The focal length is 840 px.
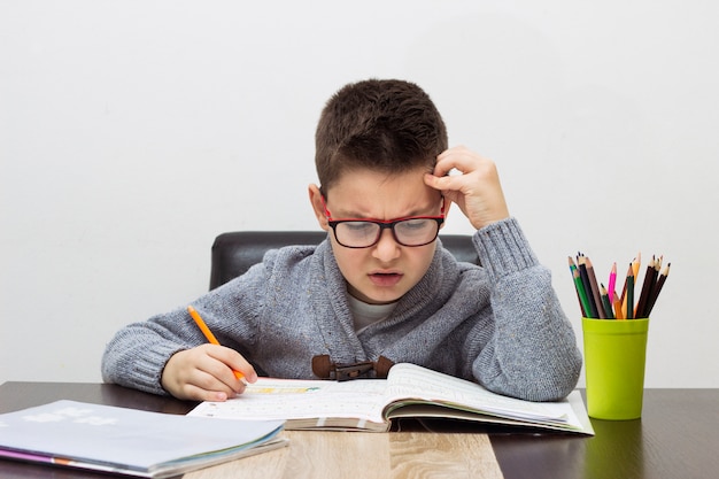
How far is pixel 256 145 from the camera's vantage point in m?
1.93

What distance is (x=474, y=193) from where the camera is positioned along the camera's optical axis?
3.70 ft

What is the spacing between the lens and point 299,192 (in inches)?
76.2

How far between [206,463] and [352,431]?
19cm

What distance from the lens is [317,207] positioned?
1262 millimetres

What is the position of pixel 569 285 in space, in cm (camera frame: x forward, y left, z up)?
(195, -49, -11)

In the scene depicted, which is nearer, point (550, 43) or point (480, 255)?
point (480, 255)

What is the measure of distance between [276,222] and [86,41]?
61 centimetres

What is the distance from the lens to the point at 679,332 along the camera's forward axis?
1955 millimetres

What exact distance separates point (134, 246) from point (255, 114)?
42 cm

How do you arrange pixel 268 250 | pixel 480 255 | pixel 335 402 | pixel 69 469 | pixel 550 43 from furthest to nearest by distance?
pixel 550 43
pixel 268 250
pixel 480 255
pixel 335 402
pixel 69 469

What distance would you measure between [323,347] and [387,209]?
0.26 meters

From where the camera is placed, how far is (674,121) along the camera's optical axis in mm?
1920

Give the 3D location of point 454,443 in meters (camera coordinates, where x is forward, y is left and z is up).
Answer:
(0.81, -0.09, -0.20)

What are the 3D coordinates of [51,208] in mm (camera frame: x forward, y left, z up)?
(1969, 724, 73)

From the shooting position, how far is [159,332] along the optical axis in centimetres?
126

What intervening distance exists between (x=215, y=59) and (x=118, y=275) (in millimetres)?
550

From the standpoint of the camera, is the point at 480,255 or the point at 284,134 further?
the point at 284,134

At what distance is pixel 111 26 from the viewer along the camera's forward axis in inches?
76.3

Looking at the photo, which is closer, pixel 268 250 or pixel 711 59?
pixel 268 250

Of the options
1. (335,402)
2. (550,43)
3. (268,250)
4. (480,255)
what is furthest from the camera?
(550,43)

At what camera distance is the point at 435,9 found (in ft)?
6.27

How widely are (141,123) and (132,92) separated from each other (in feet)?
0.24
